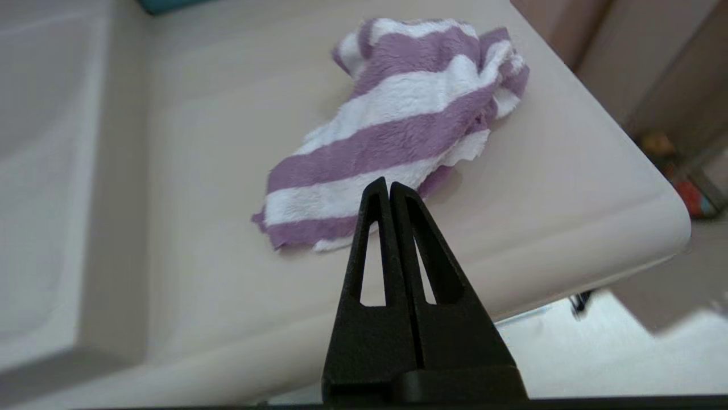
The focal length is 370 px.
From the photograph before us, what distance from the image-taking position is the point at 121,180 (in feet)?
0.867

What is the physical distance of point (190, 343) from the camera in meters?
0.227

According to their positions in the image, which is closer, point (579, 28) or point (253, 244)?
point (253, 244)

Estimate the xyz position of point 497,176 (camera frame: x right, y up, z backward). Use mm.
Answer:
(94, 21, -260)

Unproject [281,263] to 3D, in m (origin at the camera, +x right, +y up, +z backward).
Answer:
(-0.056, -0.039, -0.248)

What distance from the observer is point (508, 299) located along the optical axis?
23.1 centimetres

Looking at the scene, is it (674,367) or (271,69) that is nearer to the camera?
(271,69)

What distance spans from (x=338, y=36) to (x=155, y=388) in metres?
0.315

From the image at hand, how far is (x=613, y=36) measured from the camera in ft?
1.819

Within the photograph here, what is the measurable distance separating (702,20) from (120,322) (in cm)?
69.2

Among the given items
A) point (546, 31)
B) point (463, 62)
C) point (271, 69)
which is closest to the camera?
point (463, 62)

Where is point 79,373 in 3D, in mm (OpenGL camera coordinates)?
(-164, -96, -208)

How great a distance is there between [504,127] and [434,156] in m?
0.108

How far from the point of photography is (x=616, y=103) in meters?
0.597

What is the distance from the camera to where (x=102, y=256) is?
0.226m

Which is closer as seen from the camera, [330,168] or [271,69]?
[330,168]

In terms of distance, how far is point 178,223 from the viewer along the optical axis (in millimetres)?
272

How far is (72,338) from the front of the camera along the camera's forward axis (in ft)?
0.620

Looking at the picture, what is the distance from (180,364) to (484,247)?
0.201m

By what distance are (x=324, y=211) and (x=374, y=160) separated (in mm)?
48

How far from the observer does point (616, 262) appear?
9.36 inches

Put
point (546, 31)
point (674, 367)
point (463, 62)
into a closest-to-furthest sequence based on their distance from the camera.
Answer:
point (463, 62) < point (546, 31) < point (674, 367)

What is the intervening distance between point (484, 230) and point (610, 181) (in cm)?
9.5
